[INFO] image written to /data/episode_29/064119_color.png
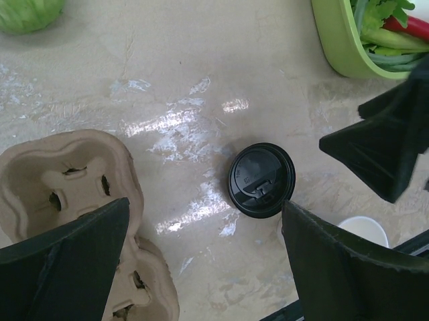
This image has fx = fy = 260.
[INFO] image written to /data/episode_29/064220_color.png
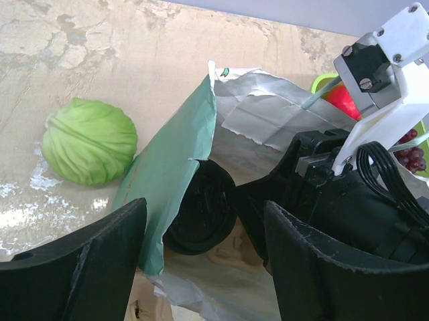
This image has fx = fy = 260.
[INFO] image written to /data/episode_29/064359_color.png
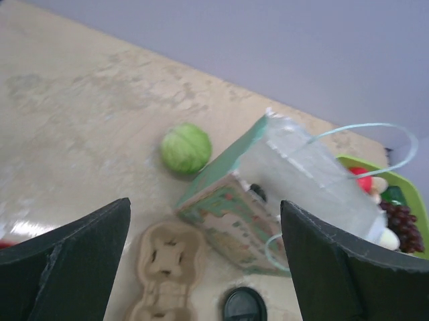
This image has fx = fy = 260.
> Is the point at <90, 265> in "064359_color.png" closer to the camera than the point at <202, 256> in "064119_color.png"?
Yes
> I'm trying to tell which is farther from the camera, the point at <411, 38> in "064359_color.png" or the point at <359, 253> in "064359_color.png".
The point at <411, 38> in "064359_color.png"
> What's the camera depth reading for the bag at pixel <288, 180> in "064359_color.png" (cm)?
41.8 centimetres
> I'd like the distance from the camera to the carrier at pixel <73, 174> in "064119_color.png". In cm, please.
24.8 centimetres
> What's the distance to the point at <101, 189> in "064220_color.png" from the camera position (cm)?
33.9 centimetres
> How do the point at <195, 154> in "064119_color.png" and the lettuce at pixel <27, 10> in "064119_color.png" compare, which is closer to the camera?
The lettuce at pixel <27, 10> in "064119_color.png"
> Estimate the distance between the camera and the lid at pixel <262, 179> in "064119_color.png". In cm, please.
34.3 centimetres
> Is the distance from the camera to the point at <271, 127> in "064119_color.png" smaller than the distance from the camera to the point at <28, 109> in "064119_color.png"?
No
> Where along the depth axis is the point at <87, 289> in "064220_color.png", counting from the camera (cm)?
8.0 centimetres
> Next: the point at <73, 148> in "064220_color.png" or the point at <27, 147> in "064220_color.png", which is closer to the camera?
The point at <73, 148> in "064220_color.png"
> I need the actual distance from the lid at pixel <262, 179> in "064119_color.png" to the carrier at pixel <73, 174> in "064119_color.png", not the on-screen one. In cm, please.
21.7 centimetres
